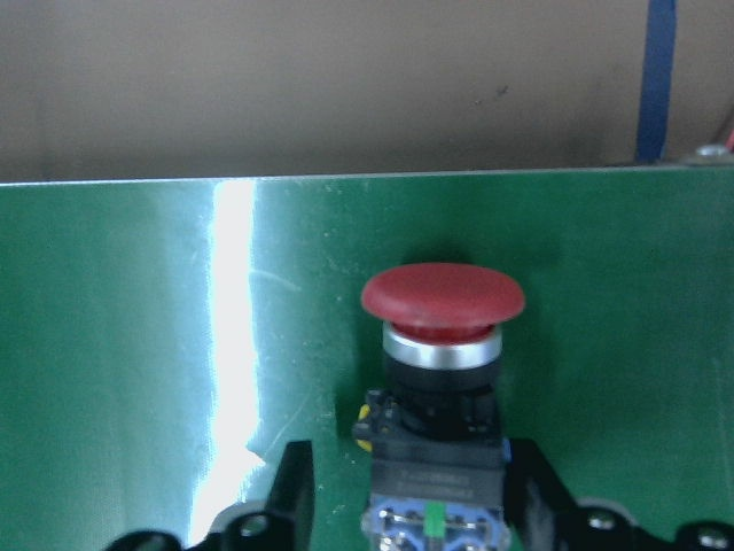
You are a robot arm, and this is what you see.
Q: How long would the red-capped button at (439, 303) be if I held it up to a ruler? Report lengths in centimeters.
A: I make the red-capped button at (439, 303) about 4.1 cm.
